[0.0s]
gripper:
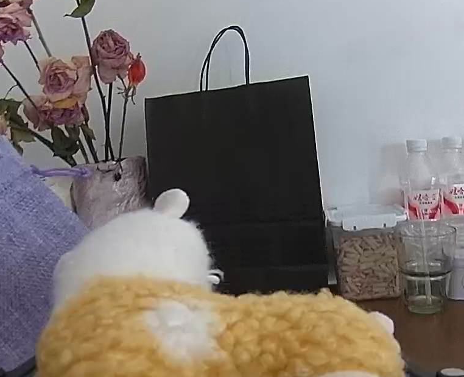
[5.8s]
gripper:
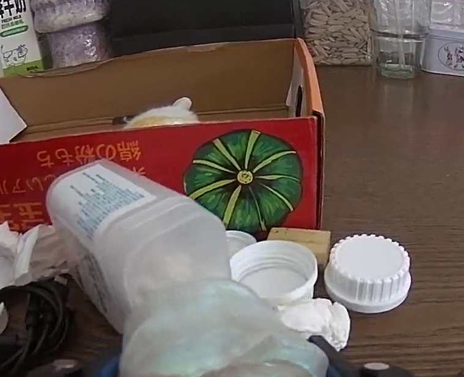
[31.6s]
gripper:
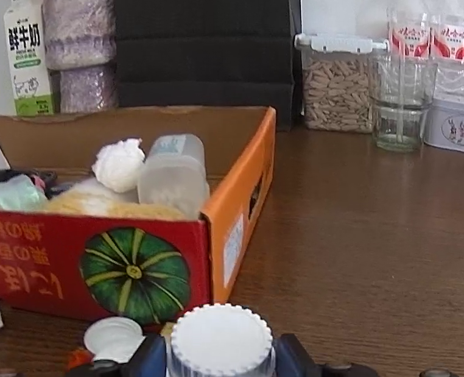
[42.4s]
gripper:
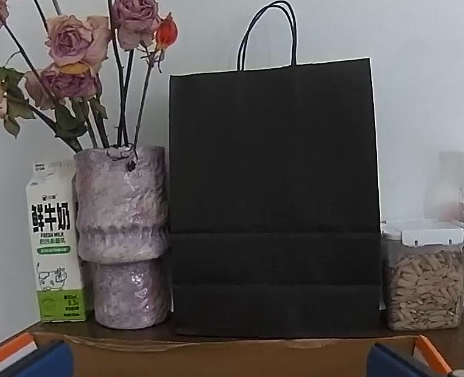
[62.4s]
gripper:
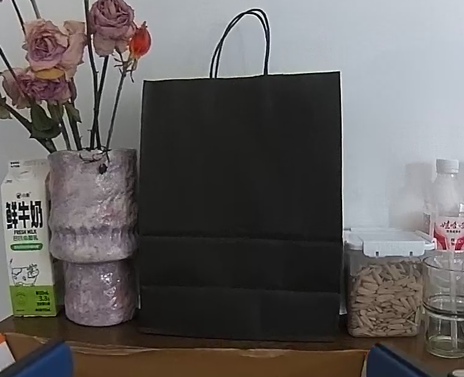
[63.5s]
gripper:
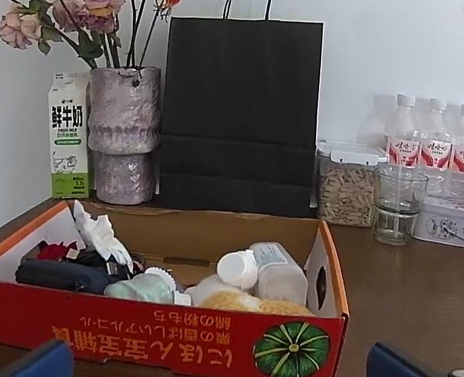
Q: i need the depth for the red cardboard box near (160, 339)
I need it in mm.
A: About 336 mm.
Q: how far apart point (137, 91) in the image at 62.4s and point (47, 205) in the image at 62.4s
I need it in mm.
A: The distance is about 211 mm.
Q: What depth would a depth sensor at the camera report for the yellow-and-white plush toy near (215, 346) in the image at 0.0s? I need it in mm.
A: Estimated at 91 mm.
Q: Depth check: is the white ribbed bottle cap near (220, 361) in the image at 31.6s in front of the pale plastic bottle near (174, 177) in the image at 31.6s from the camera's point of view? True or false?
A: True
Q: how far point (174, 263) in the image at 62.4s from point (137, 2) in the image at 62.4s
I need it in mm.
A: About 400 mm, straight-line.
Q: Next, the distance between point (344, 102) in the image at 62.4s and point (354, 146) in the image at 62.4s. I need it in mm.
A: Roughly 64 mm in a straight line.
